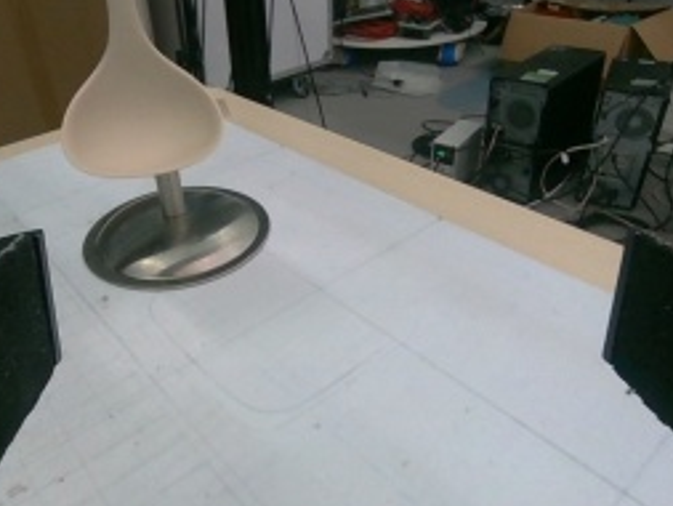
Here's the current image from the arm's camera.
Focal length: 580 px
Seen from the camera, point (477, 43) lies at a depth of 10.6 feet.
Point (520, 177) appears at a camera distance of 5.7 feet.
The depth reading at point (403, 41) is 9.2 feet.
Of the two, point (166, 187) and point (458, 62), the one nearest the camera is point (166, 187).
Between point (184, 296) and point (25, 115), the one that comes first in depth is point (184, 296).
